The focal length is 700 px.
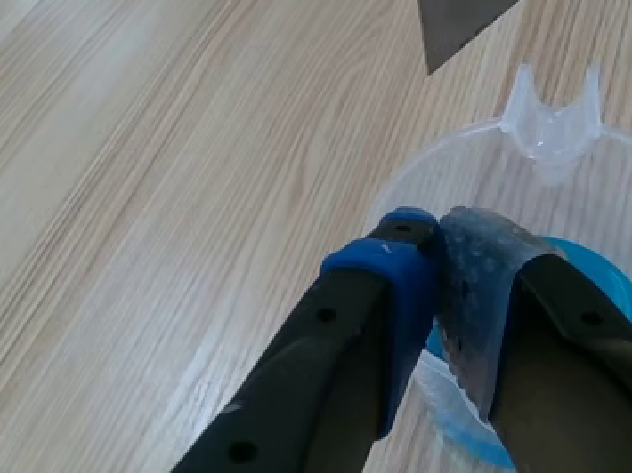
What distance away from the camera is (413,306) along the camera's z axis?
107 millimetres

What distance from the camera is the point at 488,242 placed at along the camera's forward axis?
10.6cm

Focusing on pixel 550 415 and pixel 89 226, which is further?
pixel 89 226

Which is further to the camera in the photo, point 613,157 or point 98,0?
point 98,0

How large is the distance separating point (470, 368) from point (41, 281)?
26.9cm

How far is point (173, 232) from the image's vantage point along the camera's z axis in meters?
0.335

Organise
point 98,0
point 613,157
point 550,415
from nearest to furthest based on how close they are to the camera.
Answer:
1. point 550,415
2. point 613,157
3. point 98,0

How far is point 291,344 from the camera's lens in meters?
0.083

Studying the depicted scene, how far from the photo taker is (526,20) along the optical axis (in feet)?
1.228

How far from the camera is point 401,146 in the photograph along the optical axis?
0.337 meters

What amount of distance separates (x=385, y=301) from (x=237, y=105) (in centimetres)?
30.3

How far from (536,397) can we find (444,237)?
0.035 metres

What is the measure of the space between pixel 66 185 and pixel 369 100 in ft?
0.531

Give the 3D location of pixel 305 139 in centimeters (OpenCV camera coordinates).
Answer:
(-0.5, -4.9, 35.4)

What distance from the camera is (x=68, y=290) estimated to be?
0.326m

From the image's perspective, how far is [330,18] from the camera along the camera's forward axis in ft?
1.361

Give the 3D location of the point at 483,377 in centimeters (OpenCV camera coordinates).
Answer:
(2.6, 2.2, 10.6)

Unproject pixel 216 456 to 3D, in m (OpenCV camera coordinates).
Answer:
(-0.009, 0.020, 0.065)

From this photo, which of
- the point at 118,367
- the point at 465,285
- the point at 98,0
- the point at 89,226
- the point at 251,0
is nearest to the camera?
the point at 465,285

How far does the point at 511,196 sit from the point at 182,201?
6.94 inches

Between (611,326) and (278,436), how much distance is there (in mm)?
44

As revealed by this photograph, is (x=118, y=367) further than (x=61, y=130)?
No

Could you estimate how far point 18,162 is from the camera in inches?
15.39
